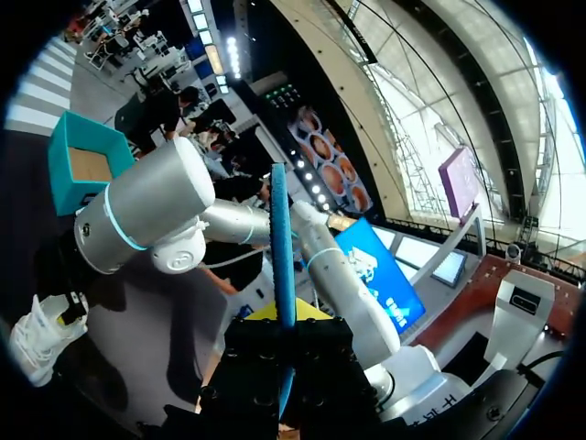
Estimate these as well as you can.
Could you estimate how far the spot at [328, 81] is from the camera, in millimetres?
4398 millimetres from the camera.
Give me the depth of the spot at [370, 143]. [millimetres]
Looks like 5054 millimetres.
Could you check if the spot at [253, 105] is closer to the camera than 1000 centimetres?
yes
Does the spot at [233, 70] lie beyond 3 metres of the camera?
yes
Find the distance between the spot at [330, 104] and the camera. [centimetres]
Depth: 491 centimetres.
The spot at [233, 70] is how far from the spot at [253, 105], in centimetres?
About 155 centimetres, straight-line.
